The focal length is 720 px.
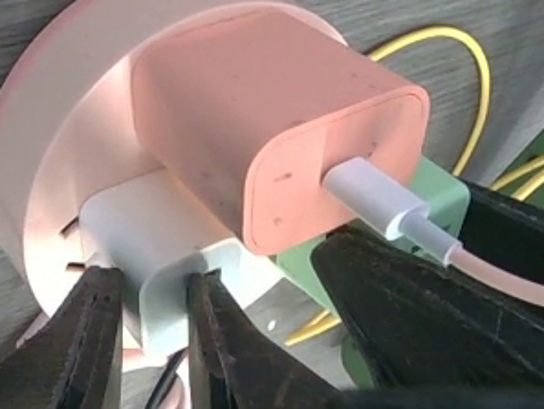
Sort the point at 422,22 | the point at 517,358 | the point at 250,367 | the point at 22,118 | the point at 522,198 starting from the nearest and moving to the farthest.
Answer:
1. the point at 250,367
2. the point at 517,358
3. the point at 22,118
4. the point at 422,22
5. the point at 522,198

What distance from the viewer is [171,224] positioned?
14.7 cm

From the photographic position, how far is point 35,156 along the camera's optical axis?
0.15m

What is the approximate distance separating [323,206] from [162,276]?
0.03 metres

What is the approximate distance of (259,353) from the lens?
0.313 ft

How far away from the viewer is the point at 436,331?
0.467 ft

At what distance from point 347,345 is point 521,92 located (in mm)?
133

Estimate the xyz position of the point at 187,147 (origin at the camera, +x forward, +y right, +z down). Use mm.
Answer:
(135, -16, -11)

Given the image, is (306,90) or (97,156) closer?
(306,90)

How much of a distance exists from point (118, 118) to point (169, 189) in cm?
1.9

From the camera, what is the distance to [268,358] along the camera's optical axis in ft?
0.31

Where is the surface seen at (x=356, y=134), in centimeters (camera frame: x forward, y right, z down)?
(13.0, 1.4, -1.2)

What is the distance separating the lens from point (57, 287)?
0.17 metres

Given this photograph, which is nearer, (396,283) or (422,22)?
(396,283)

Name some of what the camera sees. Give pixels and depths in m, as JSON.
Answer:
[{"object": "pink plug", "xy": [275, 120], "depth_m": 0.123}, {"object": "white plug", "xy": [152, 228], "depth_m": 0.146}, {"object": "socket", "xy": [61, 98], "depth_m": 0.146}]

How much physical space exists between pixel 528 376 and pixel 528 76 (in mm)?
202

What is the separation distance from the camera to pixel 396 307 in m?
0.15

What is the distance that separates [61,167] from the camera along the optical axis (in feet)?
0.49
